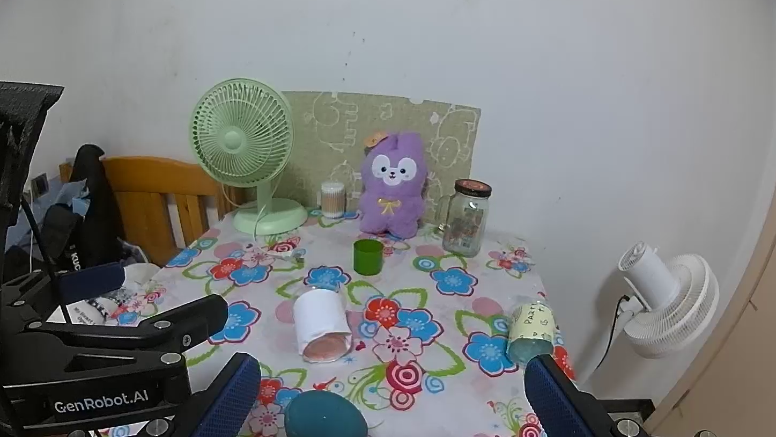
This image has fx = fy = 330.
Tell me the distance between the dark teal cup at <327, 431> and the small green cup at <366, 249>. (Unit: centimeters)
Around 40.1 cm

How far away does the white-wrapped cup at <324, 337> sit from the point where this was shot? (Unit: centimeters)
Around 36.3 cm

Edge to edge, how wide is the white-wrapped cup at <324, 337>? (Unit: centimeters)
Around 6.2 cm

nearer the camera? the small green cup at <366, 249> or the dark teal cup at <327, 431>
The dark teal cup

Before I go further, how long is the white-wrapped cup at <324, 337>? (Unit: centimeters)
Around 9.1 cm

